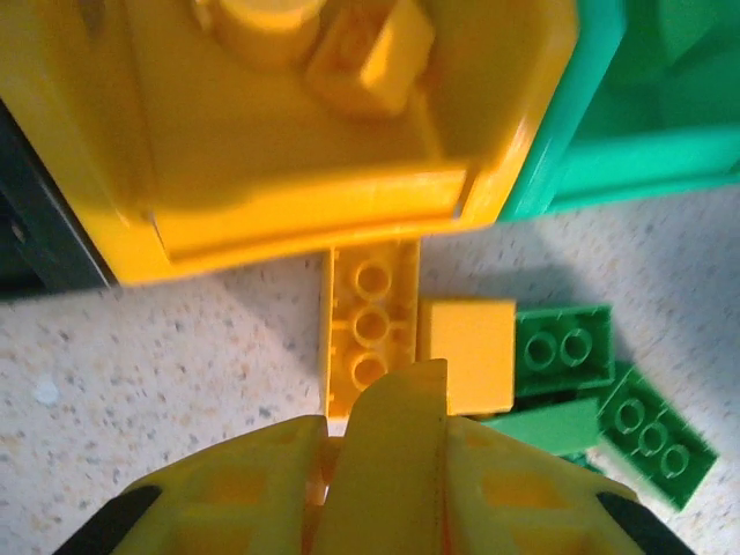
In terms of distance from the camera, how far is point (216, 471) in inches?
2.74

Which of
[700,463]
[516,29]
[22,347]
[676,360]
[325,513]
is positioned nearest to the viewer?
[325,513]

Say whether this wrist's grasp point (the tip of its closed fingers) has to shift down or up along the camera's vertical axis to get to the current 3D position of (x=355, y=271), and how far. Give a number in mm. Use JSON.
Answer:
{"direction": "up", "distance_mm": 36}

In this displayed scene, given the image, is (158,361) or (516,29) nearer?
(516,29)

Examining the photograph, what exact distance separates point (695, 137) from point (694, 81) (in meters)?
0.052

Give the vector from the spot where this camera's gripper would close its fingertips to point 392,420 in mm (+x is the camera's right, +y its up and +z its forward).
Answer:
(3, 6, -5)

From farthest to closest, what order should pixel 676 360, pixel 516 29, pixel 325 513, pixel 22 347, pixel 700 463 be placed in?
pixel 676 360, pixel 700 463, pixel 22 347, pixel 516 29, pixel 325 513

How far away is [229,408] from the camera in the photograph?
0.166m

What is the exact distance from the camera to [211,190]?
0.387ft

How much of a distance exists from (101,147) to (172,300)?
0.072 m

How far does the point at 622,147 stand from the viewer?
14.8 centimetres

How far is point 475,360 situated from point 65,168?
0.128 metres

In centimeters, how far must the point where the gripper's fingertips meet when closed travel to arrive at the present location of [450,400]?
6.5

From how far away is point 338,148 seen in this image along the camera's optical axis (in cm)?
16.7

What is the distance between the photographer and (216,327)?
16.4cm

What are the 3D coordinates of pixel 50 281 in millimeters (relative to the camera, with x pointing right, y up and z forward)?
(-85, -1, 118)

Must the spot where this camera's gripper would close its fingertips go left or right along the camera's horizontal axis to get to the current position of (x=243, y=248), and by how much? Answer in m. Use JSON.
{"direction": "left", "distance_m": 0.038}

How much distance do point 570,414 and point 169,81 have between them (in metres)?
0.185

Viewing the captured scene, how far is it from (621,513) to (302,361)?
12.9 cm

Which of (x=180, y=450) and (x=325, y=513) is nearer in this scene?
(x=325, y=513)

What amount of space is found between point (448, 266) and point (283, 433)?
0.389 ft

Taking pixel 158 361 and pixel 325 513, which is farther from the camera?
pixel 158 361

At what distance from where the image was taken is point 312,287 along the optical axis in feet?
0.563

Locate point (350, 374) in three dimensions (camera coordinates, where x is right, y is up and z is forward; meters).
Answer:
(-0.007, -0.034, 0.155)

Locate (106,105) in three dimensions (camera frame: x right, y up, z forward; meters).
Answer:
(-0.063, 0.041, 0.107)

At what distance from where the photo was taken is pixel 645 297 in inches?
8.26

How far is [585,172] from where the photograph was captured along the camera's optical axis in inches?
5.92
